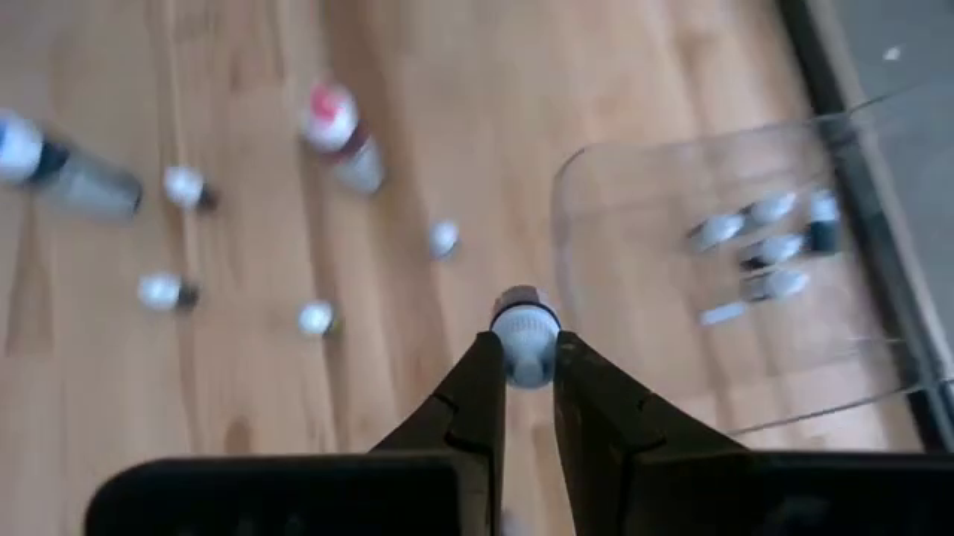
If someone said the camera shows the small bottle at (48, 166) on the gripper's right, would you agree or disagree? disagree
Starting from the centre of the picture, which direction leads toward the small bottle at (48, 166), left or right? left
